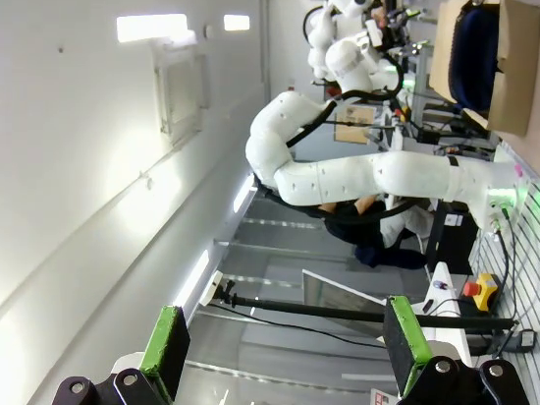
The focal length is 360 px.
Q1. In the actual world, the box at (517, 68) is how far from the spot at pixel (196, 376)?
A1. Approx. 3.02 m.

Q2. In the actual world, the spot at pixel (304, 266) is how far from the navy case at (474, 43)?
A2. Approx. 3.80 m.

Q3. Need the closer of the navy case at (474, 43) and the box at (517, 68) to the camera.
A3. The box.

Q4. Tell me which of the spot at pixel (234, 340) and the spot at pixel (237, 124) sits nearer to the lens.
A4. The spot at pixel (234, 340).

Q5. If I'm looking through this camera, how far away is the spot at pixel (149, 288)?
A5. Approx. 2.78 m.

